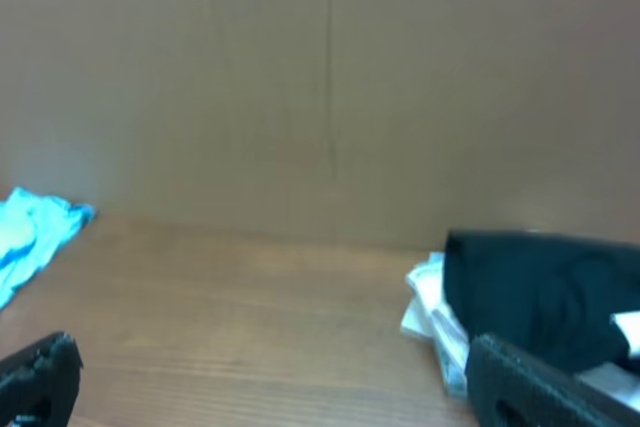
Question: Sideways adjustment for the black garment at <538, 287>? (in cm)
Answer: 25.8 to the right

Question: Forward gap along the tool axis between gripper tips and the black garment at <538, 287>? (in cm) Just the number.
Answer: 26.2

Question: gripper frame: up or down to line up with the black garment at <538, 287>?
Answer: down

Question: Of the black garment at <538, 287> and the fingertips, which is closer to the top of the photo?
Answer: the black garment at <538, 287>

